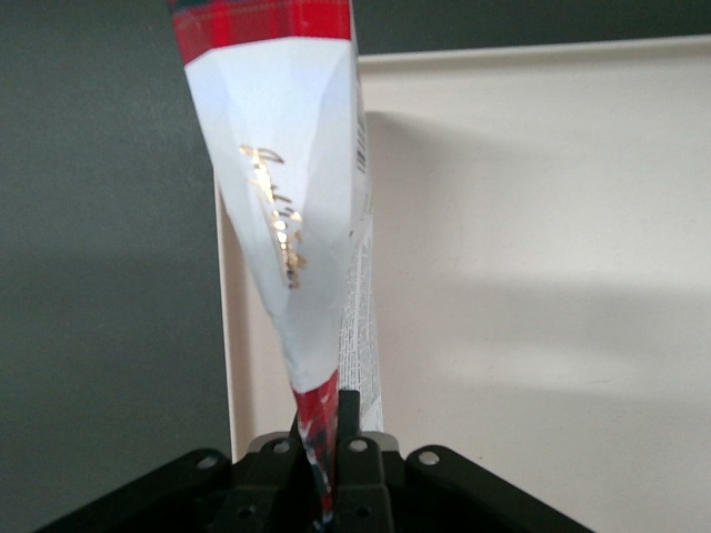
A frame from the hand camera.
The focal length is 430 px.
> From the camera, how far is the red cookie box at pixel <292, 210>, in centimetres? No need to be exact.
Roughly 9 centimetres.
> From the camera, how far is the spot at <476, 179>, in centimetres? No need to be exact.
Roughly 22 centimetres.
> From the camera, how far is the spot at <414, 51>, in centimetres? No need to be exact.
Roughly 21 centimetres.
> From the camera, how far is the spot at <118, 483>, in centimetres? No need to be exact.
Roughly 26 centimetres.
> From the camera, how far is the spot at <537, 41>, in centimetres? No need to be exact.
Roughly 21 centimetres.
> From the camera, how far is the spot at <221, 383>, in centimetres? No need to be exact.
Roughly 24 centimetres.
